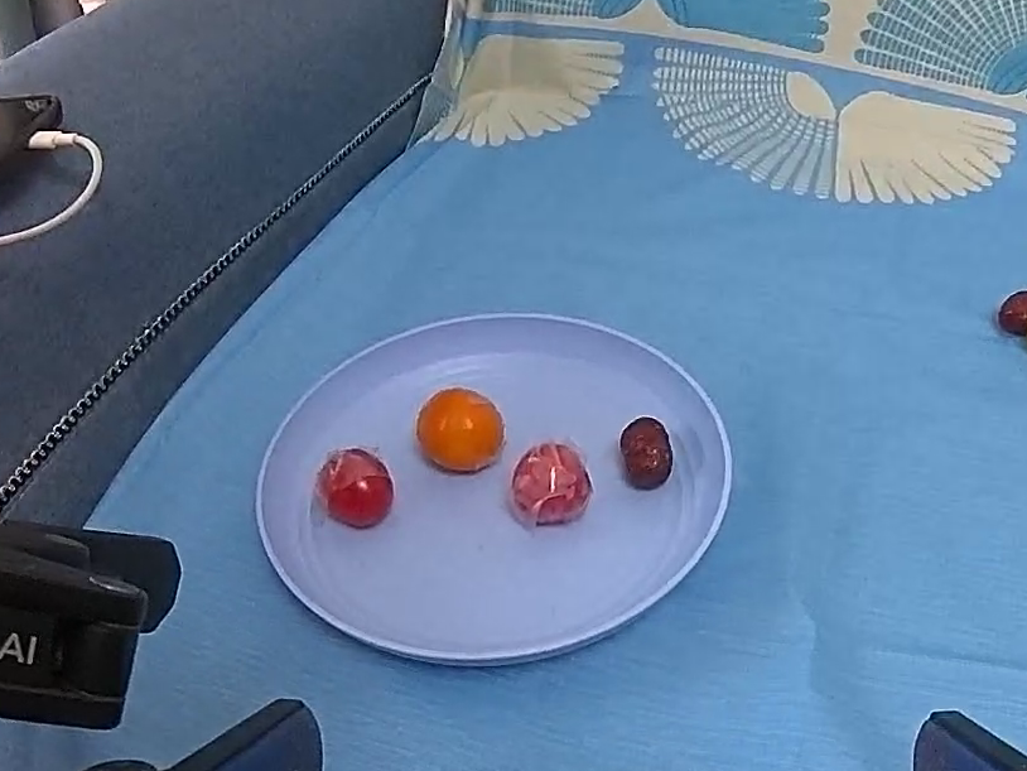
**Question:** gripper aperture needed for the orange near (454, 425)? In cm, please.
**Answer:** 3.9 centimeters

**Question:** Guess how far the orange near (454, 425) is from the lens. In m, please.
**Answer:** 0.405 meters

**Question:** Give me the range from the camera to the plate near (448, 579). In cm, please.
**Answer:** 37.8 centimeters

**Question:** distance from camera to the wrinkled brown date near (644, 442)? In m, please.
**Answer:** 0.407 meters

